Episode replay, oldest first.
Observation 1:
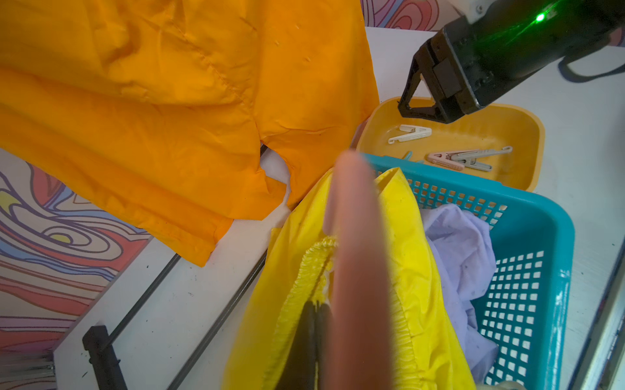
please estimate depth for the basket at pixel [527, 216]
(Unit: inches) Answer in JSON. {"result_in": 9.5}
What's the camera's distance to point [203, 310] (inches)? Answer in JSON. {"result_in": 16.4}
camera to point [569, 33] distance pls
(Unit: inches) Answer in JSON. {"result_in": 5.5}
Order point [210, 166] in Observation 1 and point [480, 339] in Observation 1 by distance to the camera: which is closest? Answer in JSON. {"result": "point [480, 339] in Observation 1"}
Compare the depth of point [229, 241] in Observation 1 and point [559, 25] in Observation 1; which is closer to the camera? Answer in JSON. {"result": "point [559, 25] in Observation 1"}
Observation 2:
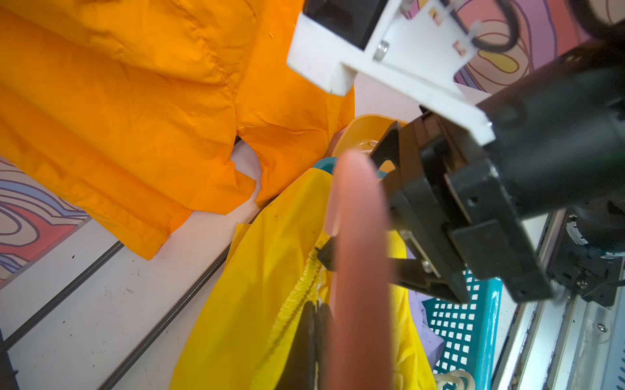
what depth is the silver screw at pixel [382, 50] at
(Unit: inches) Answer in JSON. {"result_in": 3.4}
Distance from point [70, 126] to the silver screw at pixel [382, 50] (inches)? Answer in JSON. {"result_in": 13.7}
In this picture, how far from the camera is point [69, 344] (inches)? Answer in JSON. {"result_in": 13.7}
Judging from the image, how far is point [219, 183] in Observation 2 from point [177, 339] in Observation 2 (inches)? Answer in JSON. {"result_in": 9.7}
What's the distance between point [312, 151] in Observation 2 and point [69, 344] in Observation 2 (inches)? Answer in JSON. {"result_in": 19.2}
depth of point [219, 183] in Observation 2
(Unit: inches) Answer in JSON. {"result_in": 16.9}
